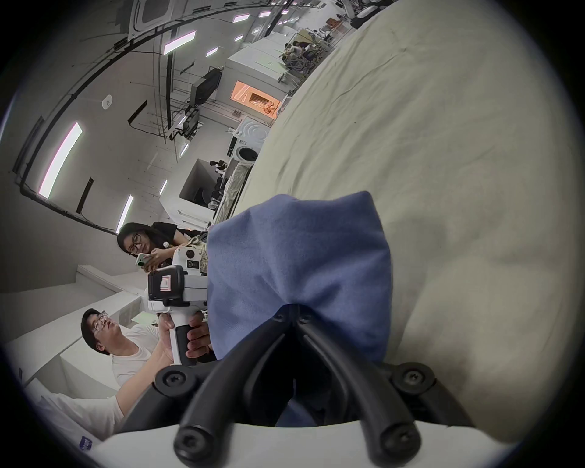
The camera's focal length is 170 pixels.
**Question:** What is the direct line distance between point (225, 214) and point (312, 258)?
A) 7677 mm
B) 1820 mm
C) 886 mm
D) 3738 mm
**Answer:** B

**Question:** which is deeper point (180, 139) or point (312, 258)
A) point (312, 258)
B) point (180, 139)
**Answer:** B

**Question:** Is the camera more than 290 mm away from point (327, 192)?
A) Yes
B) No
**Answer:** B

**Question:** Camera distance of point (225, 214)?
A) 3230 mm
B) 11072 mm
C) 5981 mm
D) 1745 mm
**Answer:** D

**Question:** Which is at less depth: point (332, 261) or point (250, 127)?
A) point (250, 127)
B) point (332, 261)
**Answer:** B

